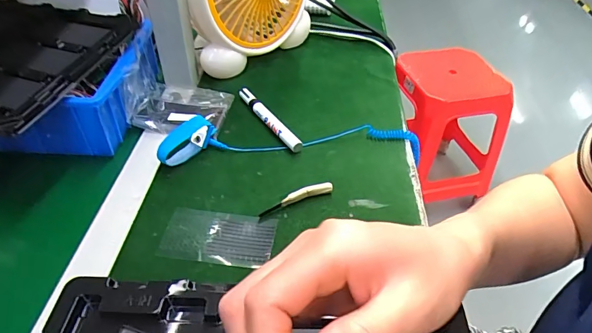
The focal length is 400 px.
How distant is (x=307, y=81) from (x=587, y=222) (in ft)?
1.28

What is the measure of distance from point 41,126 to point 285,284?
1.344 ft

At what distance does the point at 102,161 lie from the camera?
1.581ft

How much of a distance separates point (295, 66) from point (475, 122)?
1.12 metres

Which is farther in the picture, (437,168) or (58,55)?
(437,168)

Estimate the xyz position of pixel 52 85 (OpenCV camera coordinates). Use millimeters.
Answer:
(-243, -80, 402)

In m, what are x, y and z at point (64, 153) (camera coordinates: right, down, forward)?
(-0.272, -0.015, 0.473)

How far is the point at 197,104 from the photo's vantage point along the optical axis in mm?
542

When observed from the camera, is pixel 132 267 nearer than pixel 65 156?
Yes

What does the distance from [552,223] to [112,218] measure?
39.7 cm

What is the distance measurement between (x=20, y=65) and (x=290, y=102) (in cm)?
31.1

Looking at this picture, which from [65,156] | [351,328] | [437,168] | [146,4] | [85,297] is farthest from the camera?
[437,168]

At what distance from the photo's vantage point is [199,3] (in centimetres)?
51.5

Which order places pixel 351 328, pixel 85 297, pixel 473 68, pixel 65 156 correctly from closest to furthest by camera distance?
pixel 351 328 → pixel 85 297 → pixel 65 156 → pixel 473 68

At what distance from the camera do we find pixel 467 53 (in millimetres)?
1205

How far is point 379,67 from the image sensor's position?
632 millimetres

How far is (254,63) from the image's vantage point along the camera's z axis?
621 mm

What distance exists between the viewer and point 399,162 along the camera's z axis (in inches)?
18.92

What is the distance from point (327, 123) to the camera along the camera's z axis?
1.745 ft

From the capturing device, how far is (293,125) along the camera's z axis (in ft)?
1.70

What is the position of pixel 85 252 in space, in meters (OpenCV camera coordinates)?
(-0.203, 0.083, 0.390)

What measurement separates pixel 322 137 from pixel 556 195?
258 mm

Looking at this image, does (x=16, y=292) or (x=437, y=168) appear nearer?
(x=16, y=292)
